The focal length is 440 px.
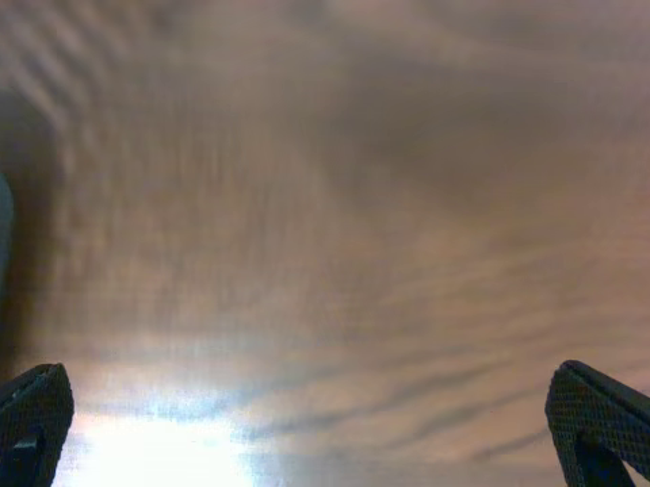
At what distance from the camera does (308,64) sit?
10.80 inches

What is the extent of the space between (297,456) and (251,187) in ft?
0.517

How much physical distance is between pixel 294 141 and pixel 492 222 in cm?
12.8

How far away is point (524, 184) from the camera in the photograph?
0.264 meters

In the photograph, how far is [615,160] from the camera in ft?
0.872

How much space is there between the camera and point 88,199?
10.42 inches

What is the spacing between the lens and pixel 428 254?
0.851 feet

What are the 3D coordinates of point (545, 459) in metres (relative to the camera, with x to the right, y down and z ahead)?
(0.122, 0.120, 0.245)

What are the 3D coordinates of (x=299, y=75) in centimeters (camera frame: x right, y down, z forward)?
(-1.6, -10.5, 27.3)

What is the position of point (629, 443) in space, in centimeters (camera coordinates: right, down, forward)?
(4.9, 3.2, 7.1)

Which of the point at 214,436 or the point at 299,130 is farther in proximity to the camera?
the point at 299,130

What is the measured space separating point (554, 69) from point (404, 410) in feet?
0.739

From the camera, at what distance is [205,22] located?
0.912ft

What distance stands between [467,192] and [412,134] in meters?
0.048

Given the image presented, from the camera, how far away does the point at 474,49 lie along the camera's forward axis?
0.901ft

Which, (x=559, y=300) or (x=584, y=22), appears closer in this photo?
(x=559, y=300)

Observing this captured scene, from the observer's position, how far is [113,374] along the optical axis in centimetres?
25.2

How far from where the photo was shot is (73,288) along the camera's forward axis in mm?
258

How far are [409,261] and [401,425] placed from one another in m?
0.093

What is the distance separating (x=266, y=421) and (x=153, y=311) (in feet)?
0.299

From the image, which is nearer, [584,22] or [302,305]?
[302,305]
